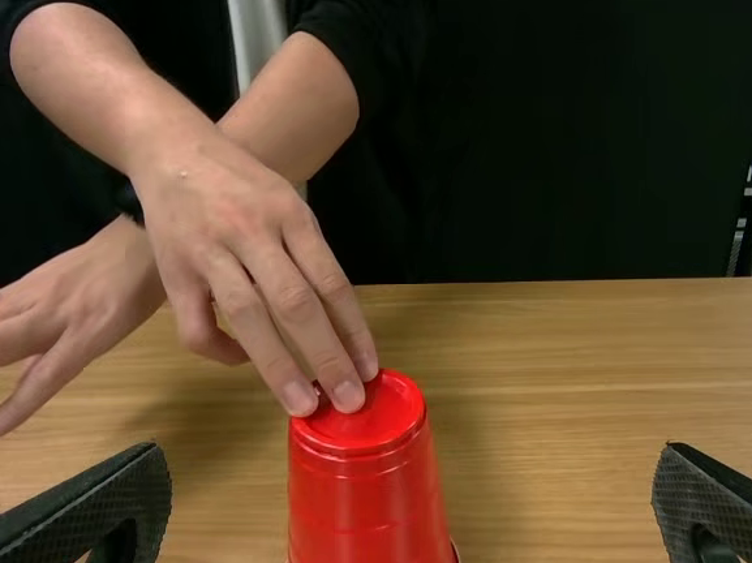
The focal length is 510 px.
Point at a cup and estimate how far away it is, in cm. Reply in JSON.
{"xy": [369, 532], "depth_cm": 20.8}
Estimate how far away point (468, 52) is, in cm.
73.4
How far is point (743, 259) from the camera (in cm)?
106.8
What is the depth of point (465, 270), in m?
0.85
